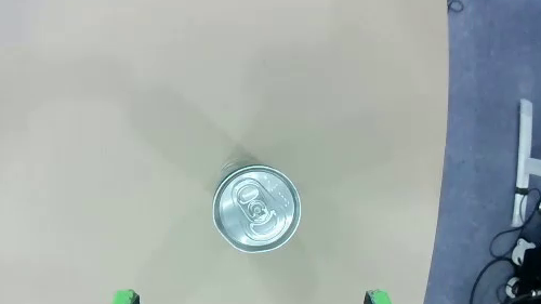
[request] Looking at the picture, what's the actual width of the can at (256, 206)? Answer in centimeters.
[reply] ~5.2 cm.
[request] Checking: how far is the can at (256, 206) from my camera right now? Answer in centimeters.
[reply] ~23.3 cm.
